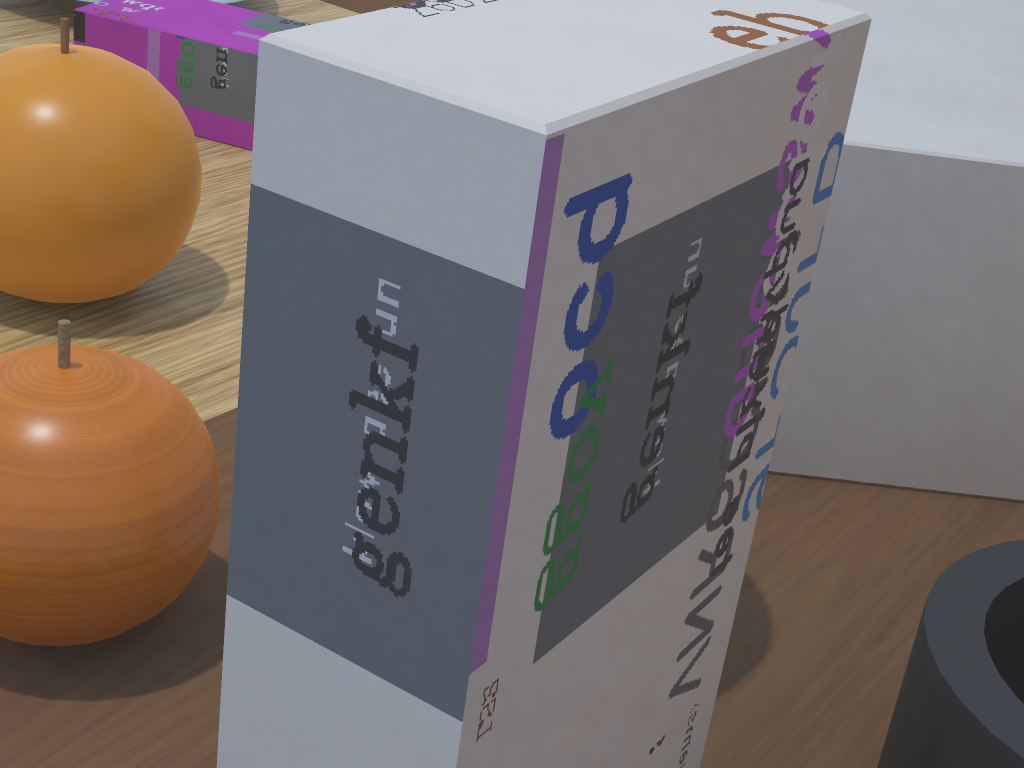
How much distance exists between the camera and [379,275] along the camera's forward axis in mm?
186

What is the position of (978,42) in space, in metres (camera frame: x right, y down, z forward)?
(0.155, -0.113, 0.537)

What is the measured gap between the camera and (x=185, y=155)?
1.584 ft

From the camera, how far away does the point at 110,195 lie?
46.1 cm

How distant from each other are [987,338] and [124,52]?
37.2cm

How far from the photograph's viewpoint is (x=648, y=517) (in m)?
0.230

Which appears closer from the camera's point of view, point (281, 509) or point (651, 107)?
point (651, 107)

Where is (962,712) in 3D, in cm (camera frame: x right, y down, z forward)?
(8.2, 5.9, 29.3)

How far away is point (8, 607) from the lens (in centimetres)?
32.4

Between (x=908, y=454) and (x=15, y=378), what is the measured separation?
25.0 centimetres

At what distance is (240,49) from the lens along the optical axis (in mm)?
629

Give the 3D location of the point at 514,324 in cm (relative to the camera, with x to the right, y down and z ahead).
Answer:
(0.0, -0.7, 17.7)

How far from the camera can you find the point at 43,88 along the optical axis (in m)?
0.460

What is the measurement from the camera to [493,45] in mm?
192

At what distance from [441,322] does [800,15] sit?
3.13 inches

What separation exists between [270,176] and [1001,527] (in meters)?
0.315

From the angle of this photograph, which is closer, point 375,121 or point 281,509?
point 375,121

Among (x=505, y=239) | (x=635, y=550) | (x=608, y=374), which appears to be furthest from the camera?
(x=635, y=550)

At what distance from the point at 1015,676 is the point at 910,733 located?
0.165 feet

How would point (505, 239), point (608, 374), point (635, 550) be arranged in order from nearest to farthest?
point (505, 239)
point (608, 374)
point (635, 550)

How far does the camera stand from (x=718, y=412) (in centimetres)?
23.9

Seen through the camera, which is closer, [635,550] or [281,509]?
[281,509]

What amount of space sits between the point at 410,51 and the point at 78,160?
0.293 m
